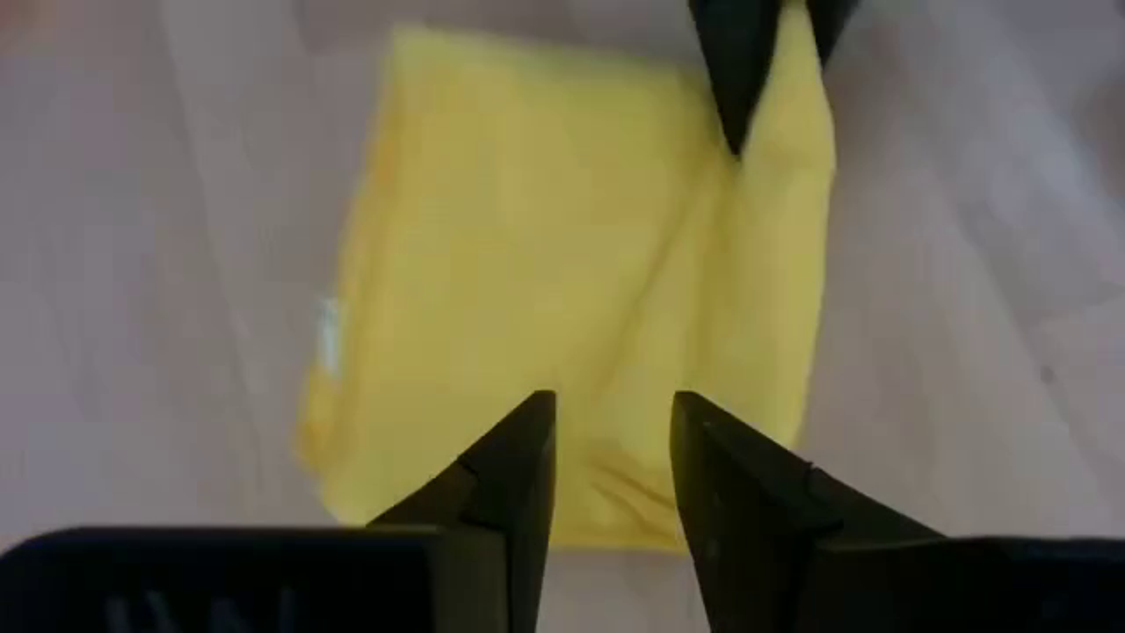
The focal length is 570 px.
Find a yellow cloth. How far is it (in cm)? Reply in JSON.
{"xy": [584, 261], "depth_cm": 17.7}
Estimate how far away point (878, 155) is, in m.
0.190
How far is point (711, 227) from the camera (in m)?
0.177
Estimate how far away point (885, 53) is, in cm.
19.8
